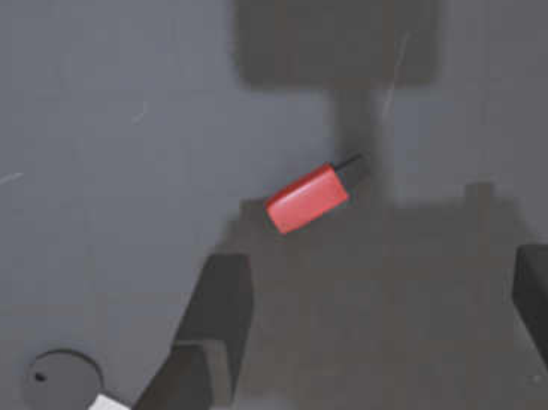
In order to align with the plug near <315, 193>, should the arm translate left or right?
Left
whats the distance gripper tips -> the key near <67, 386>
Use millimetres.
135 millimetres
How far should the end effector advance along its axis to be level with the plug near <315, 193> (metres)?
0.053 metres
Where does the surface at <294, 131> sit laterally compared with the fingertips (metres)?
0.027 metres to the left
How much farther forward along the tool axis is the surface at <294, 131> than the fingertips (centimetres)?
6.7 centimetres
